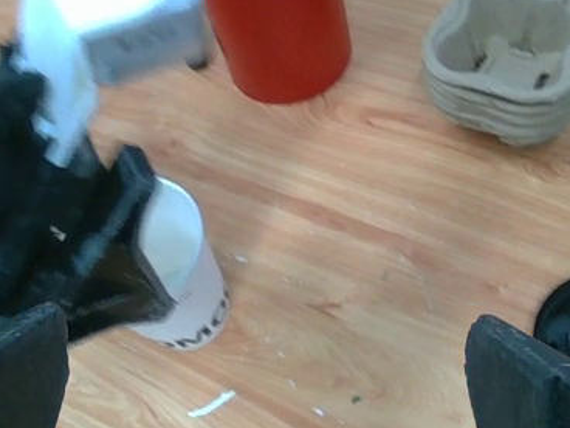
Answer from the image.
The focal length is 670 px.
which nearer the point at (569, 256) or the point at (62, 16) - The point at (62, 16).
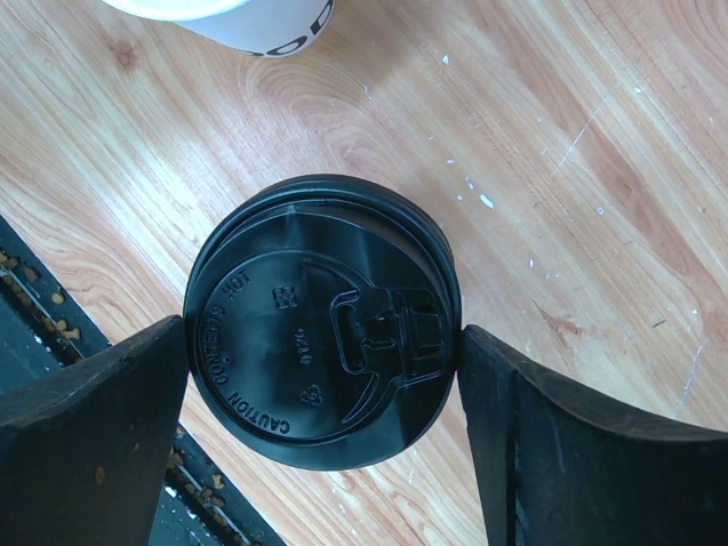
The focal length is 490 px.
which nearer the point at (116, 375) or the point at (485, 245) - The point at (116, 375).
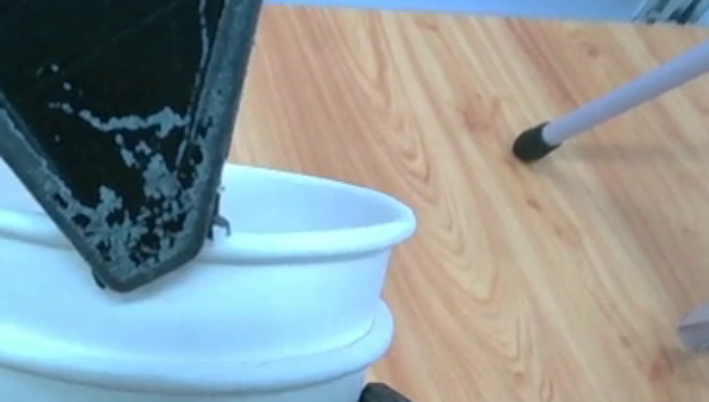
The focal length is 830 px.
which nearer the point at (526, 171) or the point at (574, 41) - The point at (526, 171).
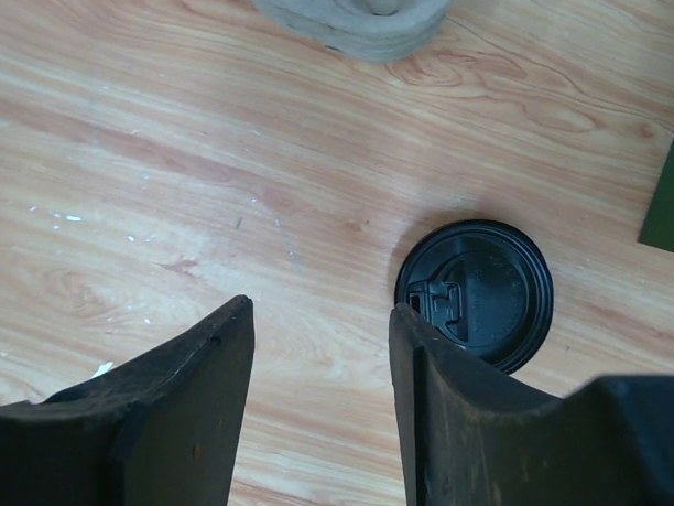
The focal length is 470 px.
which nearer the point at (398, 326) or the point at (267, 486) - The point at (398, 326).
